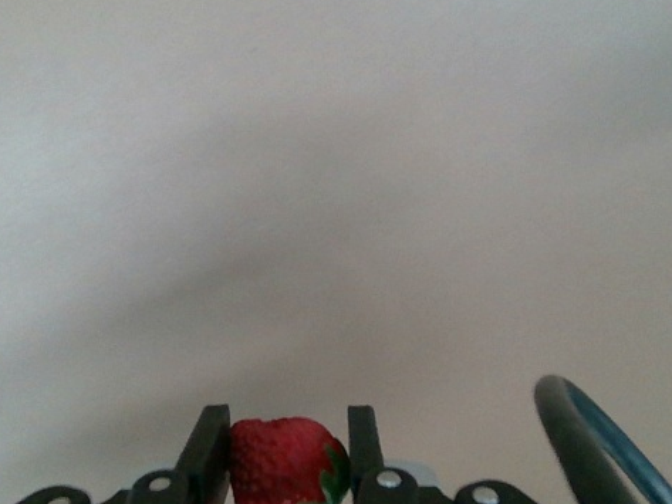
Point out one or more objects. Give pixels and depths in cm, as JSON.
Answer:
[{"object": "strawberry", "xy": [283, 480], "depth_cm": 13.6}]

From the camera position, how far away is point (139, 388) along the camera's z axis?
486 millimetres

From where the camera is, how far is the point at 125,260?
437 millimetres

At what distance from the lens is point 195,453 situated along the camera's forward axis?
13.2 centimetres

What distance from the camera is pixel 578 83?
367 millimetres

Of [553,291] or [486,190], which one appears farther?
[553,291]

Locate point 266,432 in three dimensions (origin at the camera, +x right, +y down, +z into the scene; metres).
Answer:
(-0.018, 0.048, 0.147)

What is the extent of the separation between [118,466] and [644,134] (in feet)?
1.736

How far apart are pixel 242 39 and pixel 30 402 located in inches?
15.01

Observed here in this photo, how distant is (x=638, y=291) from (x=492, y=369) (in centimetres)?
12.7

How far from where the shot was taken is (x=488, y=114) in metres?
0.378

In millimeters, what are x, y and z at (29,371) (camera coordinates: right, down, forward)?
(-274, 107, 487)

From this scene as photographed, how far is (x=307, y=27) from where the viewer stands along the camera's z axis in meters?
0.363

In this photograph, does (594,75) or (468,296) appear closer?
(594,75)

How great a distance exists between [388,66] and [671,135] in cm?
20.0

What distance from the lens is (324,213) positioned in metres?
0.413

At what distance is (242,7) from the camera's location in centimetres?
36.0

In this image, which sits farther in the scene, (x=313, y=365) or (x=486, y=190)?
(x=313, y=365)
